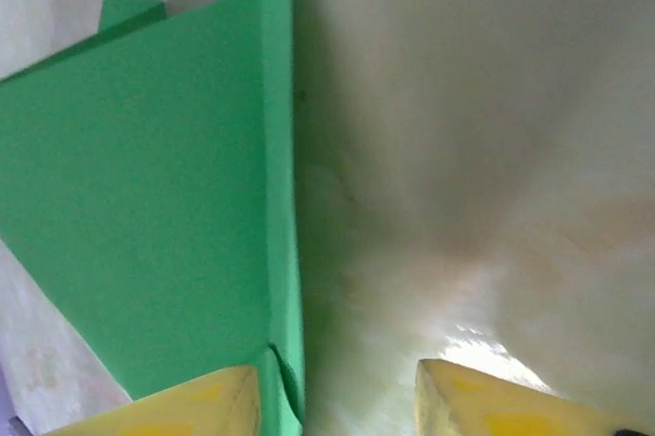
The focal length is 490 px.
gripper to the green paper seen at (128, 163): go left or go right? left
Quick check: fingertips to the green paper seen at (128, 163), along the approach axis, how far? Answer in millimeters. 40
